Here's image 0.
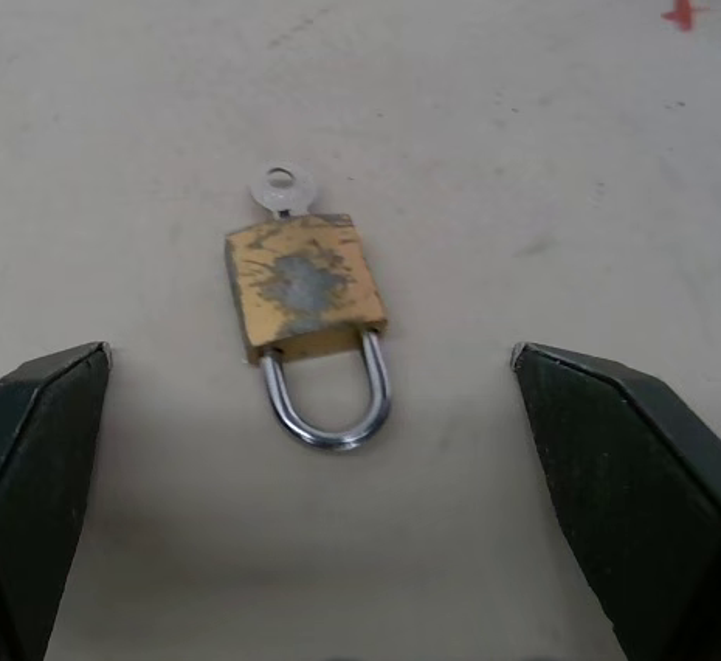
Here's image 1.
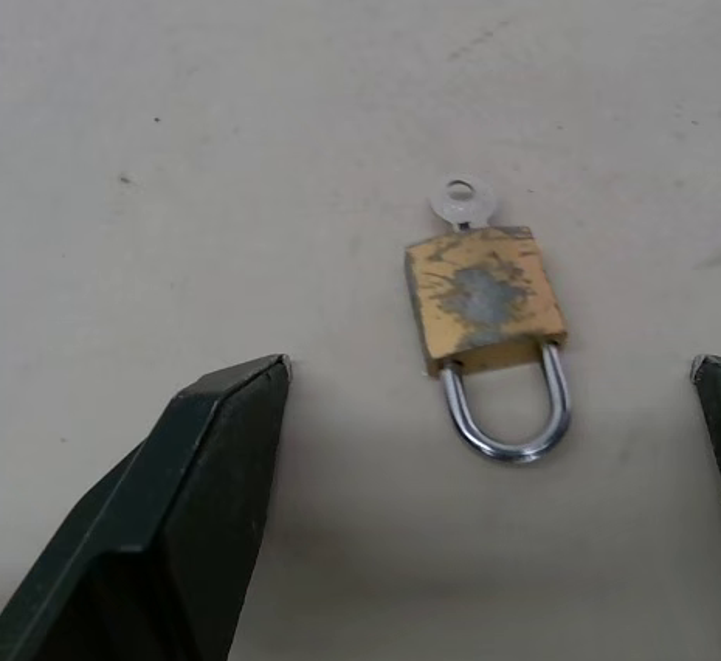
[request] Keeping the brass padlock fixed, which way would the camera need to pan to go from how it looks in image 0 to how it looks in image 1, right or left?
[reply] left
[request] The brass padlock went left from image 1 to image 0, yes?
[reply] yes
